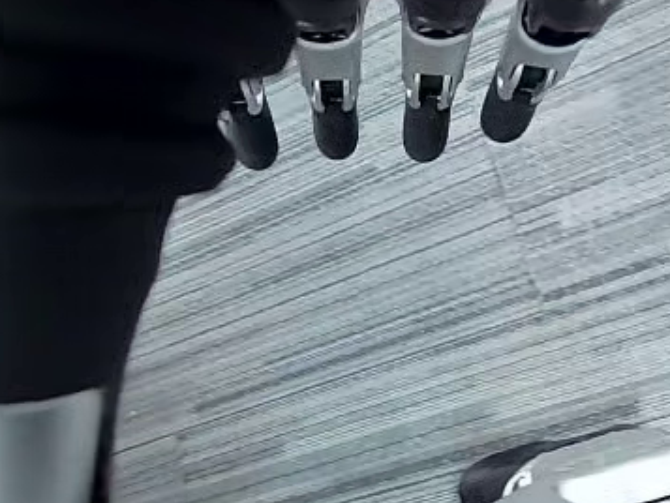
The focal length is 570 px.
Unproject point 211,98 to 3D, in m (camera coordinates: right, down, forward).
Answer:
(-0.014, -0.018, 0.068)

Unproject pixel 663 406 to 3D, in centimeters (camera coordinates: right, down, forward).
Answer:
(32.2, 15.2, 53.9)

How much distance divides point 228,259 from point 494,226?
35.5 cm

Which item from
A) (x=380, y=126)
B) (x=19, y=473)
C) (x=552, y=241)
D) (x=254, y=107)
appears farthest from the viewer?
(x=380, y=126)

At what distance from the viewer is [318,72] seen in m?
0.14

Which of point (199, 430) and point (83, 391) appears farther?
point (199, 430)

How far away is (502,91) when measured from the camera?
16.5cm

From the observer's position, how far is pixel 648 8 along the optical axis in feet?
2.16

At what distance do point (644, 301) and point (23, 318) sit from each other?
2.037ft

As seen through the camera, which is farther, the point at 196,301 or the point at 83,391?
the point at 196,301

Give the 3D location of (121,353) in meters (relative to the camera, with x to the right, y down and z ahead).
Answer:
(-0.030, 0.014, 0.078)

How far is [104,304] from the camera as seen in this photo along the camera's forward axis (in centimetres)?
6.6

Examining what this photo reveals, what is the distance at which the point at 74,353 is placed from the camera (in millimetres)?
65

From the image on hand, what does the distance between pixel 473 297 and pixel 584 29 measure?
546mm

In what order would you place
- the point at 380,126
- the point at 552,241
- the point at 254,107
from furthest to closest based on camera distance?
1. the point at 380,126
2. the point at 552,241
3. the point at 254,107

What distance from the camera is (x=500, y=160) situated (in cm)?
67.2

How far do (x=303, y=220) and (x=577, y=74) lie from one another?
1.221ft

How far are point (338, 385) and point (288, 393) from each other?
6.7 cm

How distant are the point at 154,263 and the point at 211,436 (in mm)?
682

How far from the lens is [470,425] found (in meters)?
0.59

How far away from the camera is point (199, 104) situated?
6.6 cm

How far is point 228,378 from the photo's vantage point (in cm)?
72.1
